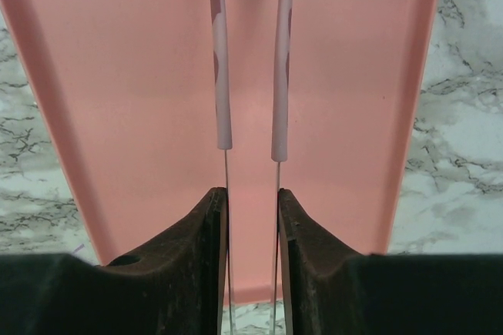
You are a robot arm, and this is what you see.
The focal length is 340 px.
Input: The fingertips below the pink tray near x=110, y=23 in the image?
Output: yes
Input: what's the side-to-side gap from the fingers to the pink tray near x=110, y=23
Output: left by 7.7 centimetres
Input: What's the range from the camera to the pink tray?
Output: 17.6 centimetres
